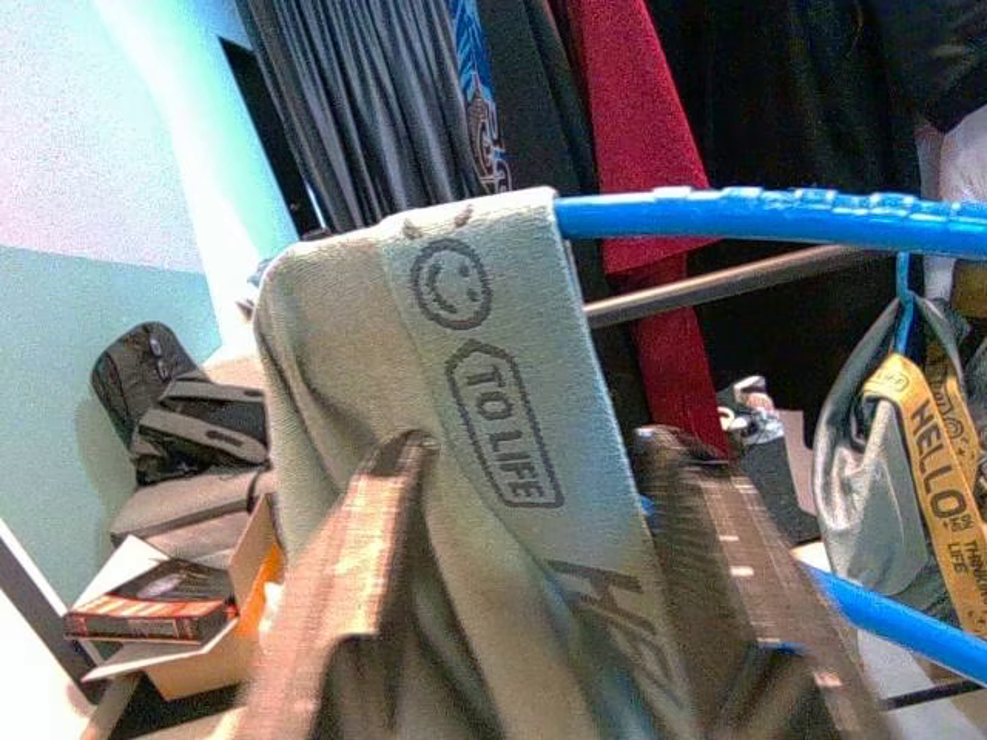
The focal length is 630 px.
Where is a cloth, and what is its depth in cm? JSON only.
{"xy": [434, 322], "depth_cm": 9.6}
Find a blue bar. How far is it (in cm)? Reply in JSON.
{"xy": [892, 222], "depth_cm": 7.6}
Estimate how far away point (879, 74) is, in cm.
46.3
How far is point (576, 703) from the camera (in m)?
0.109
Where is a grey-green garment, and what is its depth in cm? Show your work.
Location: (872, 531)
Edge pixels: (813, 481), (908, 464)
Apparent size = sqrt((908 - 813)**2 + (481 - 464)**2) = 97 px
Real size ~ 6.2 cm
Distance = focal length * real size / apparent size = 630 * 6.2 / 97 = 40.3 cm
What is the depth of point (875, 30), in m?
0.459
